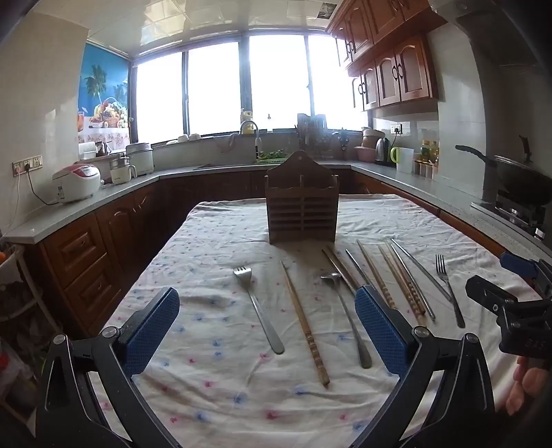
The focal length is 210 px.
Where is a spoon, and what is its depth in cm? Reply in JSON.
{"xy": [334, 277], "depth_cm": 31.9}
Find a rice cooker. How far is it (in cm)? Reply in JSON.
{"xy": [140, 153], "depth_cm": 156.8}
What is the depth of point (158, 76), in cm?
175.1
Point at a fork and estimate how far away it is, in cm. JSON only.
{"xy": [242, 273], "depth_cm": 32.6}
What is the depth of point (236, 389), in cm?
15.7
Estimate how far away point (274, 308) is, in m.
0.266
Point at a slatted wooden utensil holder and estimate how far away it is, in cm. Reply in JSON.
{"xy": [302, 189], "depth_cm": 40.1}
